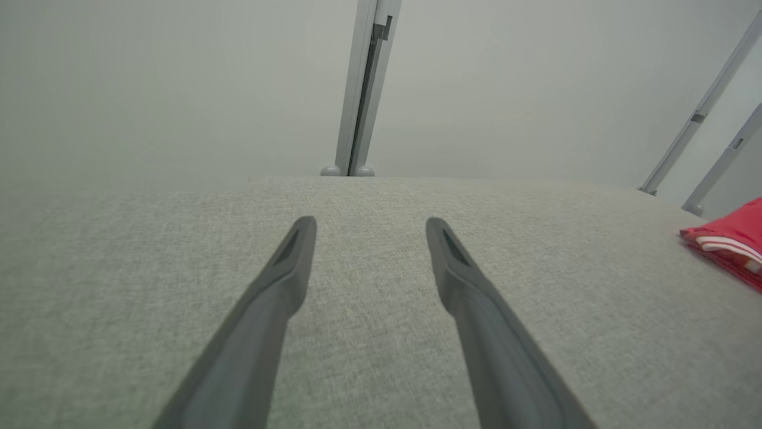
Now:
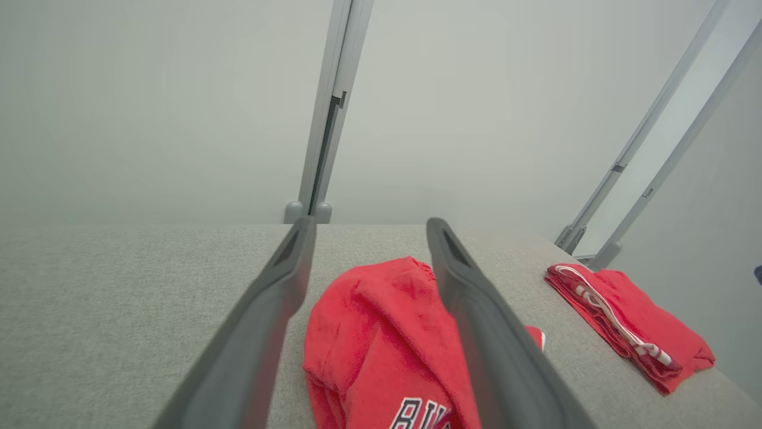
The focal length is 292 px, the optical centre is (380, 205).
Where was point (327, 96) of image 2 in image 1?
[367, 28]
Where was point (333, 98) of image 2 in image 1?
[375, 26]
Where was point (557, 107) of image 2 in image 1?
[639, 39]
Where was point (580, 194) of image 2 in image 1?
[654, 152]
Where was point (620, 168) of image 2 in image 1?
[700, 117]
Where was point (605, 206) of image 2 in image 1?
[679, 166]
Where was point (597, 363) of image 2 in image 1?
out of view
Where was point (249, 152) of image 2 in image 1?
[275, 104]
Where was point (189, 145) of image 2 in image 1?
[203, 97]
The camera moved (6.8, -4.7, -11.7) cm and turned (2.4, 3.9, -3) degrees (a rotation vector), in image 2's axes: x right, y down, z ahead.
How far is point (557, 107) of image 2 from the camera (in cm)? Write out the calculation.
Match in image 1: (639, 39)
Lens distortion: too large to triangulate
Depth ≈ 80.4 cm
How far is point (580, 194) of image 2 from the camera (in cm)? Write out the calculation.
Match in image 1: (654, 152)
Lens distortion: too large to triangulate
Depth ≈ 107.5 cm
